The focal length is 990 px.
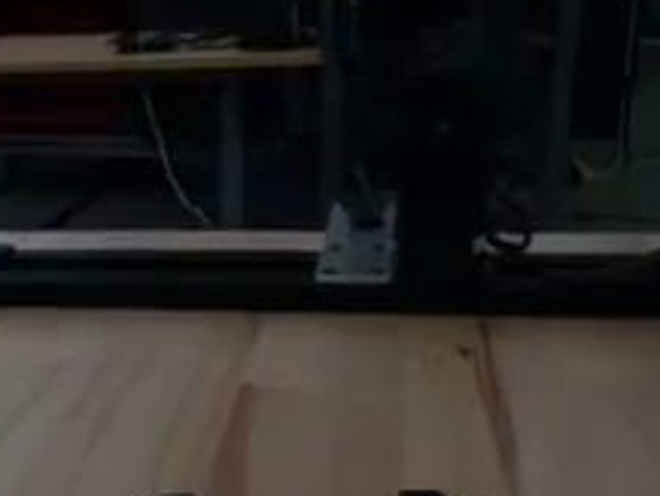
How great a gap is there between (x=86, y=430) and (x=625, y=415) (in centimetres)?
28.0

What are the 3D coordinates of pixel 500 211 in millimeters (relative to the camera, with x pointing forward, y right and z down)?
(664, 108, -22)

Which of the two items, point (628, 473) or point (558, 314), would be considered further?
point (558, 314)

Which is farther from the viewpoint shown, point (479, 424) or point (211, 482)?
point (479, 424)

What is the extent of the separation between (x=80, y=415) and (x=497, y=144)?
0.991ft

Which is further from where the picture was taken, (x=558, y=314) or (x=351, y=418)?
(x=558, y=314)

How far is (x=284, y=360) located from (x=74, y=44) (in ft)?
8.59

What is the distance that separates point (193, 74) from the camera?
2734 millimetres

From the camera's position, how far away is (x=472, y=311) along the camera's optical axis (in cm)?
65.8

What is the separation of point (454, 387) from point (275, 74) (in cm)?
229.1

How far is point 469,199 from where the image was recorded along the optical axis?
64.8 centimetres

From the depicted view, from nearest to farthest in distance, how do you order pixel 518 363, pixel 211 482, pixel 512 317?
pixel 211 482, pixel 518 363, pixel 512 317

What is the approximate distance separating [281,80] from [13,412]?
2.46 meters

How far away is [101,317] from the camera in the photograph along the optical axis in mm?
659

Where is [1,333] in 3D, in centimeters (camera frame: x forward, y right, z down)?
(63.6, -22.0, 5.6)

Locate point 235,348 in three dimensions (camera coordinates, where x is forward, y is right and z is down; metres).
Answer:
(0.607, -0.059, 0.062)

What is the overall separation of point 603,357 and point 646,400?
0.186 ft

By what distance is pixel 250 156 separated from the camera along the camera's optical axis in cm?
313.9

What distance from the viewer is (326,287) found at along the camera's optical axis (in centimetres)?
66.2

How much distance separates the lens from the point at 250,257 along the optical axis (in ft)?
2.37

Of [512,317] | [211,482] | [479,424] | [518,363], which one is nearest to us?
[211,482]

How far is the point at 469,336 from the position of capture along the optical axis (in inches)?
24.68

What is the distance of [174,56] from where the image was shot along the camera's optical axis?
108.11 inches
